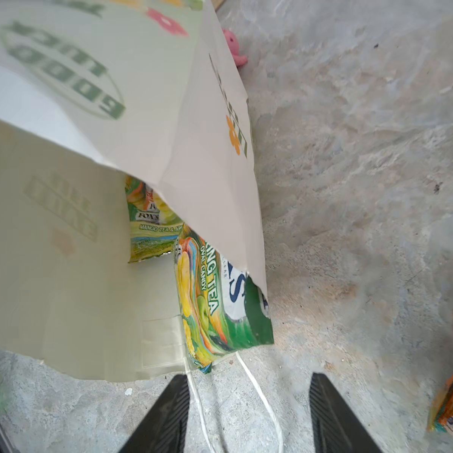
**Does aligning the hand with the green packet at (224, 304) involve moving right?**
No.

**How far in front of the tool tip does the green packet at (224, 304) sit along the tool axis, ignoring sideways offset? Answer in a sentence.**
In the pointing direction, the distance still to close between the jaws and the green packet at (224, 304) is 60mm.

**does the paper bag at (50, 96) fall within 80mm of gripper tips**
No.

